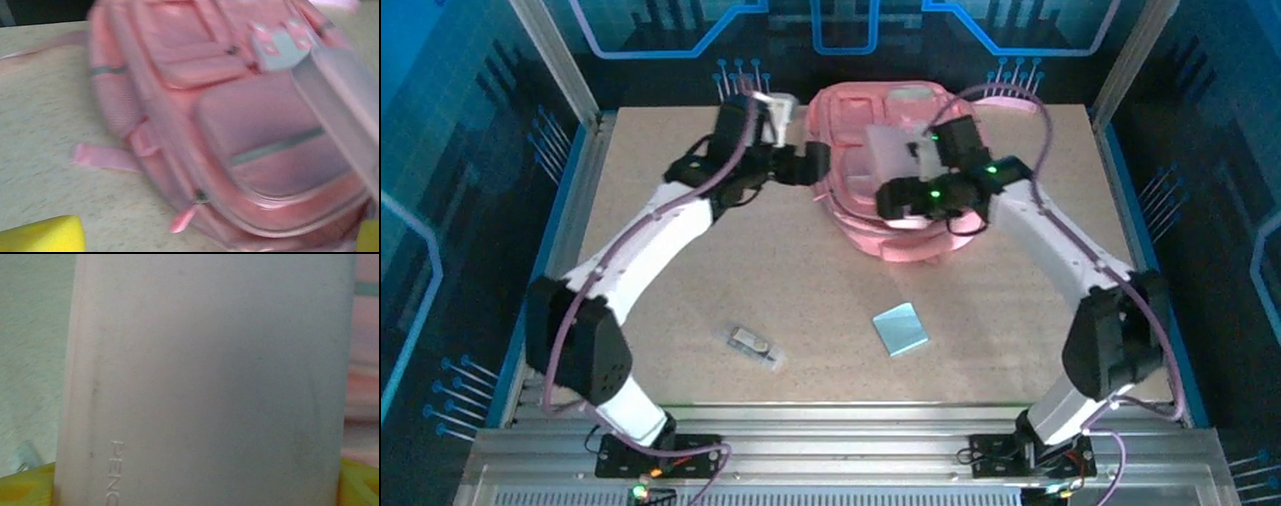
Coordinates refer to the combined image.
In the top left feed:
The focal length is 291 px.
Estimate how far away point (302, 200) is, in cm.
27.4
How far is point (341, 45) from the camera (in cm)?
45.7
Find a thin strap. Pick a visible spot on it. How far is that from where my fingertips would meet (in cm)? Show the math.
Where the fingertips would meet: at (219, 234), depth ≈ 9.3 cm
Thin strap: at (100, 156), depth ≈ 33.8 cm
Ahead = object depth - fingertip depth = 33.8 - 9.3 = 24.5 cm
Right of the fingertips ≈ -13.6 cm
Down from the fingertips ≈ -0.1 cm
Straight-line distance = √(ahead² + right² + down²) = √(24.5² + (-13.6)² + (-0.1)²) = 28.0 cm
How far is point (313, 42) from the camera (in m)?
0.415
